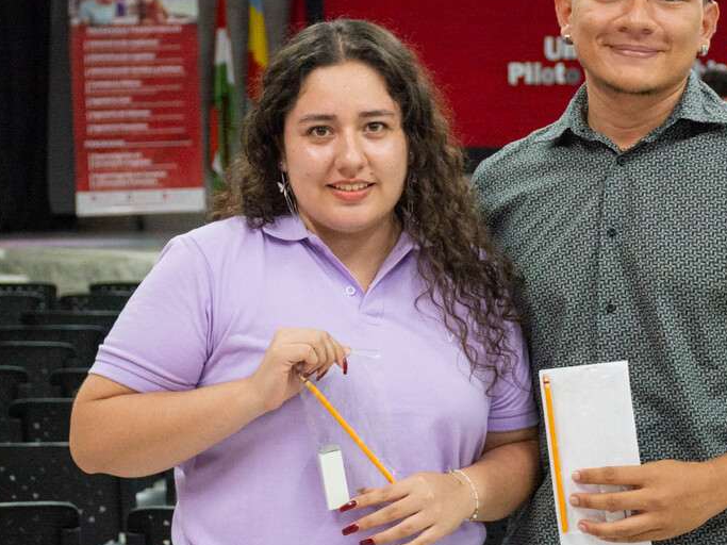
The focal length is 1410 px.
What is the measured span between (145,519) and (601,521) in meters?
1.45

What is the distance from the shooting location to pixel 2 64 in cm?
1334

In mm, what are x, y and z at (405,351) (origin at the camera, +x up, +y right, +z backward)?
(-93, 49, -1656)

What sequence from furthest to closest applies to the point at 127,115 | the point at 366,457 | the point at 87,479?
1. the point at 127,115
2. the point at 87,479
3. the point at 366,457

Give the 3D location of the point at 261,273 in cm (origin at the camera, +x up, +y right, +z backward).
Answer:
(0, -12, -166)

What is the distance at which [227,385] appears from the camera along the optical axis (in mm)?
1569

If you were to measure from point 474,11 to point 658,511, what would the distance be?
1271cm

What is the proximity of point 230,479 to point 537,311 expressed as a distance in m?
0.43

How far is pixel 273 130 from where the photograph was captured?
1.73 m

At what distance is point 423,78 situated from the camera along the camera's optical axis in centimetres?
174

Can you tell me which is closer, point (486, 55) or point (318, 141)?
point (318, 141)

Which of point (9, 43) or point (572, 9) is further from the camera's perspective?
point (9, 43)

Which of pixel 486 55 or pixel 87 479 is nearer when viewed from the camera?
pixel 87 479

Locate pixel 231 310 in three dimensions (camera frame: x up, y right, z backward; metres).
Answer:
(-0.04, -0.15, -1.63)

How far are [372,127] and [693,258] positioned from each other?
415mm

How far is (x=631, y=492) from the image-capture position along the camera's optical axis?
1560mm

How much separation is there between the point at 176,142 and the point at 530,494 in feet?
35.3

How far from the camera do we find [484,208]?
6.15ft

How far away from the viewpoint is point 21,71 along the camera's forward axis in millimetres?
13419

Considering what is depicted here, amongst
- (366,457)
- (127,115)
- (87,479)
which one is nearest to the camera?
(366,457)

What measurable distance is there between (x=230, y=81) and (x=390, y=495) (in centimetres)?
1186

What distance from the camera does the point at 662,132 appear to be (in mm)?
1739

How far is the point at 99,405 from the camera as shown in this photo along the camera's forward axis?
1605mm
